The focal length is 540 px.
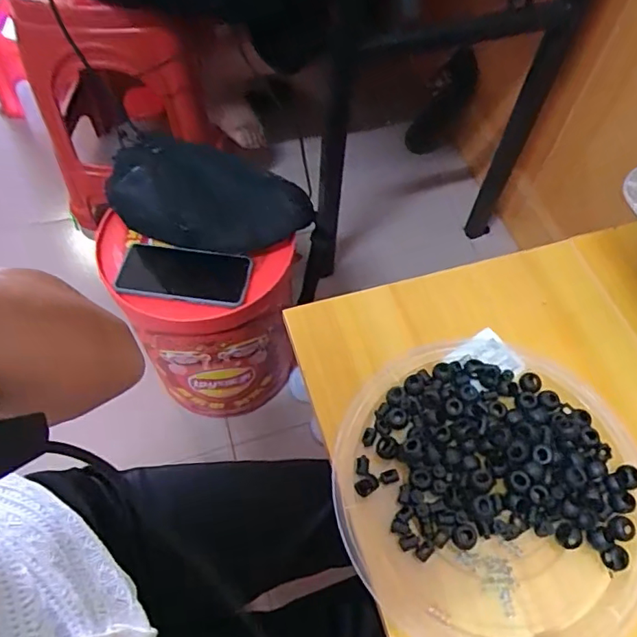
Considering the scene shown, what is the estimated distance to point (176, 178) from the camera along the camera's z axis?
709 millimetres

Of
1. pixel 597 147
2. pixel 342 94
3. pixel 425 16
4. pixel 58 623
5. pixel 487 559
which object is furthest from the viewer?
pixel 342 94

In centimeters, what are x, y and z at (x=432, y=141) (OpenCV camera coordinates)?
(29.1, -45.4, 138.0)

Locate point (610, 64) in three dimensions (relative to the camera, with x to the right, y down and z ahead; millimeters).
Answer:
(466, -405, 860)

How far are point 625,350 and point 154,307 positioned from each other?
535 millimetres

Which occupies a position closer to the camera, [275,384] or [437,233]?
[275,384]

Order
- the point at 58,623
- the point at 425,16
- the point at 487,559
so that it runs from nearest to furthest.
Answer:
the point at 58,623, the point at 487,559, the point at 425,16

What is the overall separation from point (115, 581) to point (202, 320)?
1.043ft

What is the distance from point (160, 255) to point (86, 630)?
1.509ft

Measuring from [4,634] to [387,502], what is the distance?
261mm

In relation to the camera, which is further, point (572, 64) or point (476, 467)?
point (572, 64)

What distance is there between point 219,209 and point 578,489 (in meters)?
0.510

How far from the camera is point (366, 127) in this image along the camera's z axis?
4.397 feet

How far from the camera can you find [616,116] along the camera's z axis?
0.942 m

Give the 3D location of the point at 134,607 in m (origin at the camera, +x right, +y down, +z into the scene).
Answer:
(-0.142, 0.224, 0.417)

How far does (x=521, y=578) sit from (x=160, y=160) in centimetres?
63.0

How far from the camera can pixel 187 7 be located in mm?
900

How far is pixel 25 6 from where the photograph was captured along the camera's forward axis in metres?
0.794

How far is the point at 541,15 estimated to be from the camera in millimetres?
795

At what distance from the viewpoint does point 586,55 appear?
85.1cm

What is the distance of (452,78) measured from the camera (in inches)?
47.35

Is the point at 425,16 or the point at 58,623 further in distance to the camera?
the point at 425,16

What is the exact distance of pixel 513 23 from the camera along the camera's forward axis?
80.3cm
